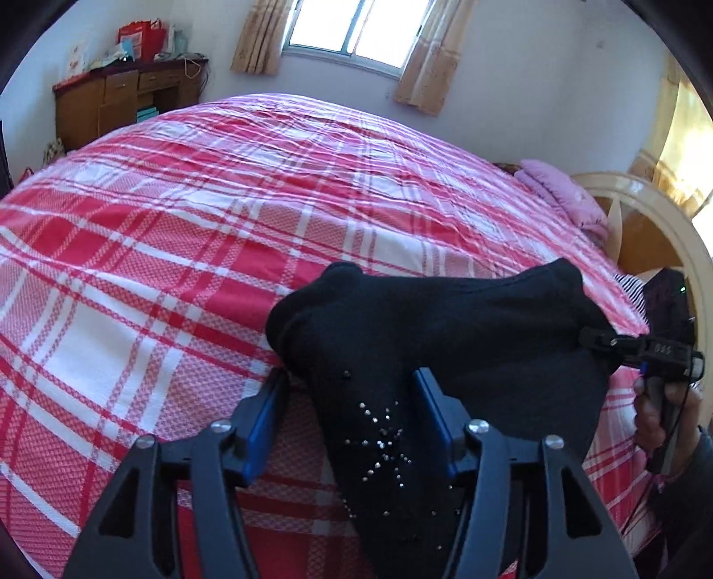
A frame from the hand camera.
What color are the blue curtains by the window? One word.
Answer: Beige
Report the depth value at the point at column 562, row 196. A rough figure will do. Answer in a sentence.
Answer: The point at column 562, row 196 appears at a camera distance of 903 mm.
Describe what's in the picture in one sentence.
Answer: Two black grippers, one of them hand-held, are at a black garment with shiny dots above a bed with a red and white plaid cover, in a room with a wooden desk and curtained windows.
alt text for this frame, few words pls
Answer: Gripper holding dark garment over bed
